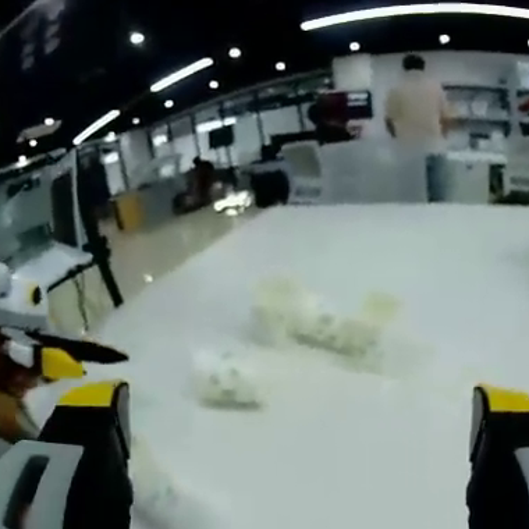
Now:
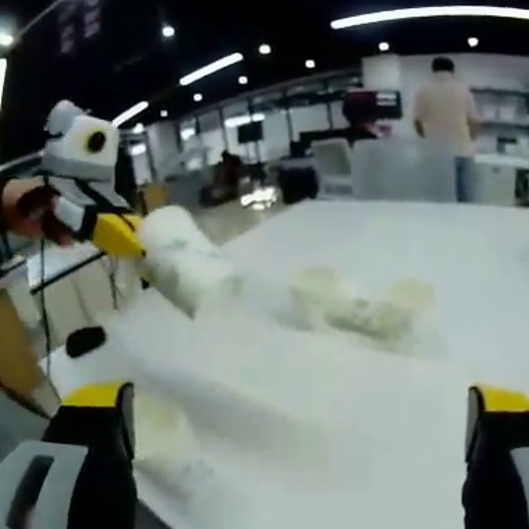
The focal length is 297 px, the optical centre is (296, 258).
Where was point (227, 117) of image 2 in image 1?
[199, 122]
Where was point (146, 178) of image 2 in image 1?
[120, 187]
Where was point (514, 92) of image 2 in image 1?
[486, 88]
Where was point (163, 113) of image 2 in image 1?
[135, 120]
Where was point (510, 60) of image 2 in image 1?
[482, 56]
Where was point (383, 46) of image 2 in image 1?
[354, 46]
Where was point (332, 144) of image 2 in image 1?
[302, 147]
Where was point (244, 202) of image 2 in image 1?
[217, 208]
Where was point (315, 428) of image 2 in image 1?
[282, 450]
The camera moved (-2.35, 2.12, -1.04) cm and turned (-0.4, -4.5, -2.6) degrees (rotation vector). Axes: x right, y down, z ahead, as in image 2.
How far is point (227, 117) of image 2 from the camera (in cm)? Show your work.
Same point in image 1: (199, 122)
Lens distortion: too large to triangulate
Depth by eye: about 529.9 cm
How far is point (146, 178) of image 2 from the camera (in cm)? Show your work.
Same point in image 1: (120, 187)
Lens distortion: too large to triangulate
Depth by eye: about 527.9 cm
